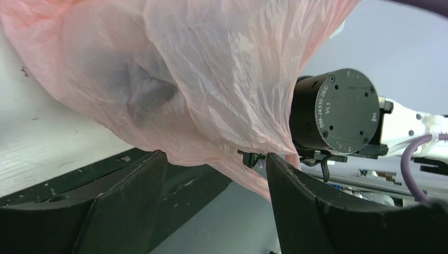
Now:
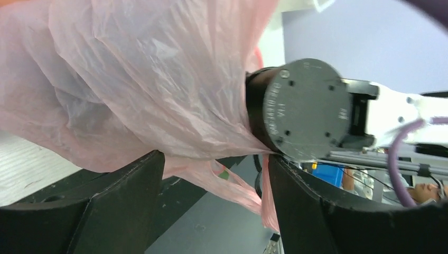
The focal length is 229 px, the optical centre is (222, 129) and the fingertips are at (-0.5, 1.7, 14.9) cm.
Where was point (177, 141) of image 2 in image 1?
[228, 127]
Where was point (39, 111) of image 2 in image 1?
[106, 89]
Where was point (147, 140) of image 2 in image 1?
[201, 122]
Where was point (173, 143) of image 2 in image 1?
[224, 127]
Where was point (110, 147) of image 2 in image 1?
[160, 128]
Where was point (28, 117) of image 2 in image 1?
[94, 94]
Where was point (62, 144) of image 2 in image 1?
[120, 121]
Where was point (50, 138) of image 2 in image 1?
[110, 114]
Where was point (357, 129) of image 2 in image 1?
[375, 138]
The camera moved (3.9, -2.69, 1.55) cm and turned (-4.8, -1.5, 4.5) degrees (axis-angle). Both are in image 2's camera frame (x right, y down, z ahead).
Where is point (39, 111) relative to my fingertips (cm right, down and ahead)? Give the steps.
In image 1: (106, 89)
Lens distortion: small
With the camera's turn undone = (106, 89) rotated by (4.8, 1.5, -4.5) degrees = (108, 79)
Shift in x = 108 - 39 = 69 px
Pixels from centre = 108 - 222 = -114 px
Depth = (focal length * move right - pixels from centre * move ahead) / shift = (229 * 3.9 - (-114) * 1.55) / 69 = (893.1 - (-176.7)) / 69 = 1069.8 / 69 = 15.5 cm
Right of the camera ~ -12.6 cm
Down from the camera ~ -1.3 cm
Offset = (right, down, depth) - fingertips = (-12.6, -1.3, 15.5) - (-0.5, 1.7, 14.9) = (-12.1, -3.0, 0.6) cm
Between the fingers? no
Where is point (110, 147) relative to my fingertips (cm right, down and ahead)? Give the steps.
In image 1: (160, 128)
Lens distortion: small
With the camera's turn undone = (160, 128) rotated by (4.8, 1.5, -4.5) degrees = (166, 113)
Shift in x = 166 - 110 = 56 px
Pixels from centre = 166 - 222 = -56 px
Depth = (focal length * move right - pixels from centre * move ahead) / shift = (229 * 3.9 - (-56) * 1.55) / 56 = (893.1 - (-86.8)) / 56 = 979.9 / 56 = 17.5 cm
Right of the camera = (x - centre x) * depth / focal length = (110 - 222) * 17.5 / 229 = -8.6 cm
Down from the camera = (y - centre y) * depth / focal length = (147 - 129) * 17.5 / 229 = 1.4 cm
Offset = (right, down, depth) - fingertips = (-8.6, 1.4, 17.5) - (-0.5, 1.7, 14.9) = (-8.1, -0.3, 2.6) cm
Between the fingers? no
